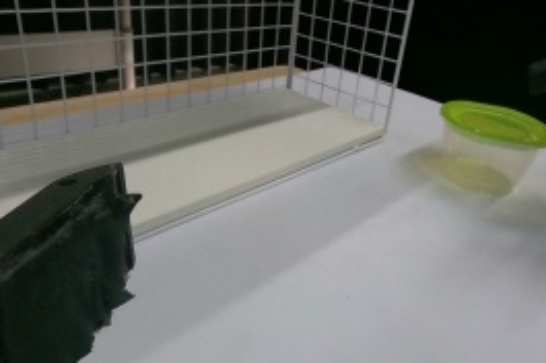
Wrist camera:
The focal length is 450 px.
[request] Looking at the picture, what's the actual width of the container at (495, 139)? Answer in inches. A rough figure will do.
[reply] ~3 in.
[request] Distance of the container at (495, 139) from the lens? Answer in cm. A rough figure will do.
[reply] ~38 cm.
